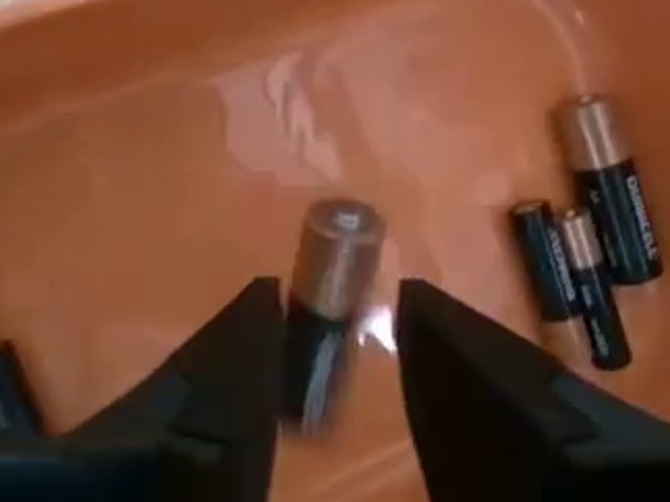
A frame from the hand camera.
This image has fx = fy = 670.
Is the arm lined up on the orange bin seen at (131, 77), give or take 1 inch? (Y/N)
N

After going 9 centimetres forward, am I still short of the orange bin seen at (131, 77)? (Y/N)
N

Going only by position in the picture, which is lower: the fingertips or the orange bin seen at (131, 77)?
the fingertips

